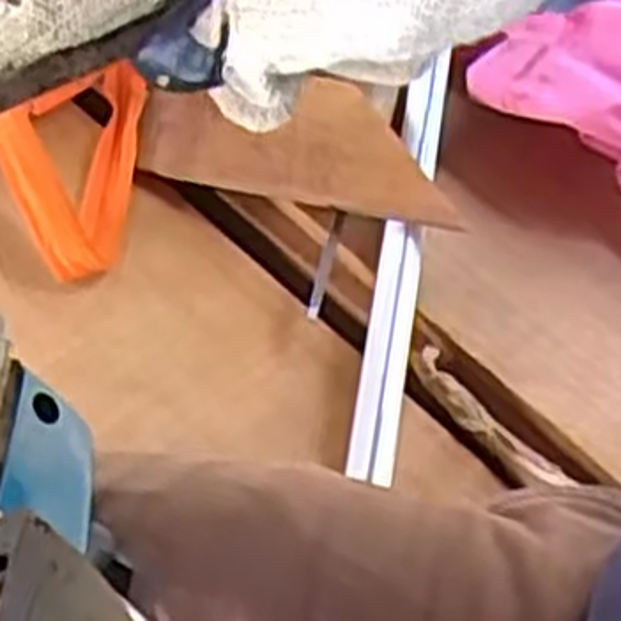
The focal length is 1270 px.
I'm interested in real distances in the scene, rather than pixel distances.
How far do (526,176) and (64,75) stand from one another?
441 mm

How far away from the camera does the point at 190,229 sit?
676 mm

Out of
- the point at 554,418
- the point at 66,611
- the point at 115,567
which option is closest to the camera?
the point at 66,611

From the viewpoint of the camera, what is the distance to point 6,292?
638 mm

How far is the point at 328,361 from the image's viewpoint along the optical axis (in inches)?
24.64

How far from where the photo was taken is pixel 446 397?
2.021ft

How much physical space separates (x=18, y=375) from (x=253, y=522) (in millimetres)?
91

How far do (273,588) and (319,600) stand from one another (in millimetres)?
14

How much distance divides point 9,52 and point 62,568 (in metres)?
0.121

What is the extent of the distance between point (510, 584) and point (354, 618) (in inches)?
1.97

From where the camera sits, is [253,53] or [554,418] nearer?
[253,53]

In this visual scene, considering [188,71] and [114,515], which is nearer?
[188,71]

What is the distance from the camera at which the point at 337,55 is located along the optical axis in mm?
294

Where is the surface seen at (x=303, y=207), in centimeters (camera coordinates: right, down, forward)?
(-0.4, -5.4, 66.5)

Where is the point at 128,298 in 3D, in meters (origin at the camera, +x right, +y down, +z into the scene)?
(-0.092, -0.006, 0.638)

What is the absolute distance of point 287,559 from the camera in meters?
0.389

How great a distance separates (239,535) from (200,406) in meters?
0.212

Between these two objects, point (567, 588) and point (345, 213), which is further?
point (345, 213)

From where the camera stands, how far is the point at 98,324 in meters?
0.628

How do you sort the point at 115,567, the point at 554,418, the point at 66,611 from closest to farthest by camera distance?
the point at 66,611
the point at 115,567
the point at 554,418

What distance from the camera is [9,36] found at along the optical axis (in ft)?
0.962

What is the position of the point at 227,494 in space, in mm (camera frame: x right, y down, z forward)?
(-27, 58, 410)

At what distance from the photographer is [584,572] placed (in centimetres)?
40.3
